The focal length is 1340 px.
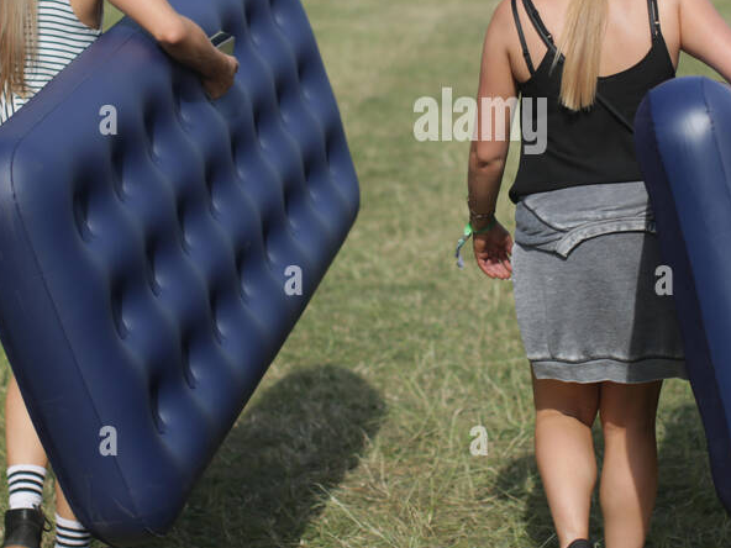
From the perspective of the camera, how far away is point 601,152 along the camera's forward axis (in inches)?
117

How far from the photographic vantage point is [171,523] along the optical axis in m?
2.93

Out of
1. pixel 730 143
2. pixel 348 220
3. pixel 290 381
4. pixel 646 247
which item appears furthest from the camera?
pixel 290 381

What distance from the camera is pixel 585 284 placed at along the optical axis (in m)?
3.03

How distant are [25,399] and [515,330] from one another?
285 cm

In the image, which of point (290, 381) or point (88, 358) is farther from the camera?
point (290, 381)

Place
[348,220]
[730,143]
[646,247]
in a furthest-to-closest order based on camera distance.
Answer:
[348,220]
[646,247]
[730,143]

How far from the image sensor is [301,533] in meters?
4.01

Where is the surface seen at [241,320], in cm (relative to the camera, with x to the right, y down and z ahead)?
(-30, 11, 333)

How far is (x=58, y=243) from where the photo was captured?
2.71m

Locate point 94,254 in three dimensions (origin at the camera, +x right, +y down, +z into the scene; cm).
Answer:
(-55, -4, 280)

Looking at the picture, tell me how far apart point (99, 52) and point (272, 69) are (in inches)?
27.6

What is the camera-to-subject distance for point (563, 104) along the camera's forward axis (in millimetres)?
2969

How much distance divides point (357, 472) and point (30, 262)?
192 centimetres

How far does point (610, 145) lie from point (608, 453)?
0.77 metres

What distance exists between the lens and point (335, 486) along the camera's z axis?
428 cm

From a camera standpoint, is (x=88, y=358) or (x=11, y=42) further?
(x=11, y=42)

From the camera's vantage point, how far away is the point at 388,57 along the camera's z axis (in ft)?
38.4

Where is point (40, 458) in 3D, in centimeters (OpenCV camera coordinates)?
(-87, 49, 374)

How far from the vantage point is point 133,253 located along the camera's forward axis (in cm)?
293

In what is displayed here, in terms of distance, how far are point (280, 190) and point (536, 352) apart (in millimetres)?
888

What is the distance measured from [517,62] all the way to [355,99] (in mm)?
7074
